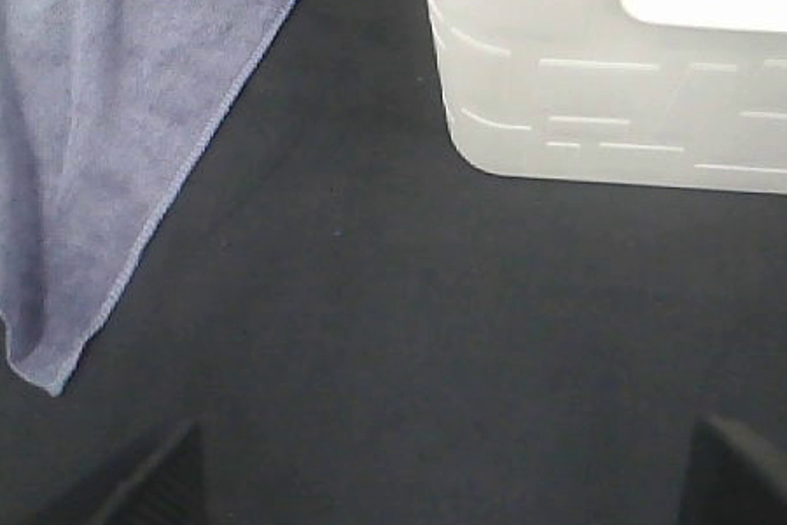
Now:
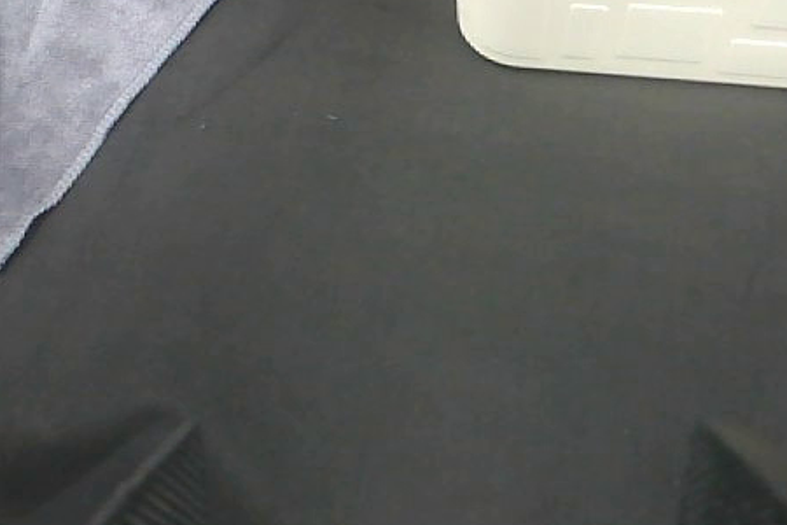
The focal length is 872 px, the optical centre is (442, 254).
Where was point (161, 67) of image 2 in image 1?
[183, 184]
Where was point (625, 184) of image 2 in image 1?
[598, 292]
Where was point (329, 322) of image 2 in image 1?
[344, 434]
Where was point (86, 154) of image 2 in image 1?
[124, 277]
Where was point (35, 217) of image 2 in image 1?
[86, 341]
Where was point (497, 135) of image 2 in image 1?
[485, 245]
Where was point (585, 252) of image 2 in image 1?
[562, 361]
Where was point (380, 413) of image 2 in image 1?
[389, 517]
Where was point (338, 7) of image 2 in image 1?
[339, 115]
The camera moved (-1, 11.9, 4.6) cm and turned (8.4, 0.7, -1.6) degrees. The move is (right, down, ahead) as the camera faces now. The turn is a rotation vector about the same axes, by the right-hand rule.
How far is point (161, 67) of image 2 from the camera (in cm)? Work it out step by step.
Match in image 1: (183, 184)
Lens distortion: small
Corrected for the turn = (183, 184) rotated by (-8.4, -0.7, 1.6) degrees = (172, 305)
Disparity in y = 305 - 67 = 238 px
Pixels from centre = 305 - 254 = 51 px
Depth = (focal length * move down - pixels from centre * move ahead) / disparity = (872 * 11.9 - 51 * 4.6) / 238 = (10376.8 - 234.6) / 238 = 10142.2 / 238 = 42.6 cm
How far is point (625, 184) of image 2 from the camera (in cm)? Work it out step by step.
Match in image 1: (598, 292)
Lens distortion: small
Corrected for the turn = (598, 292) rotated by (-8.4, -0.7, 1.6) degrees = (587, 426)
Disparity in y = 426 - 184 = 242 px
Pixels from centre = 426 - 254 = 172 px
Depth = (focal length * move down - pixels from centre * move ahead) / disparity = (872 * 11.9 - 172 * 4.6) / 242 = (10376.8 - 791.2) / 242 = 9585.6 / 242 = 39.6 cm
